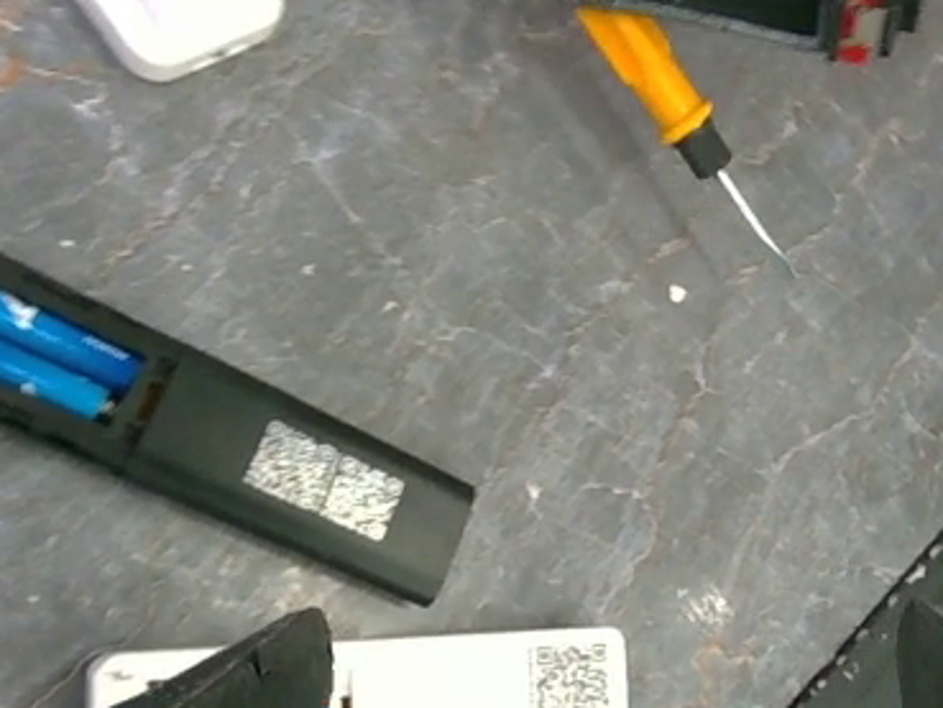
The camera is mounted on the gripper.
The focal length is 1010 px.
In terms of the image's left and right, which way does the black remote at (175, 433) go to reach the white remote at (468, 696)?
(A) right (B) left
A
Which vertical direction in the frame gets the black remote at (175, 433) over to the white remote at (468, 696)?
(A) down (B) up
A
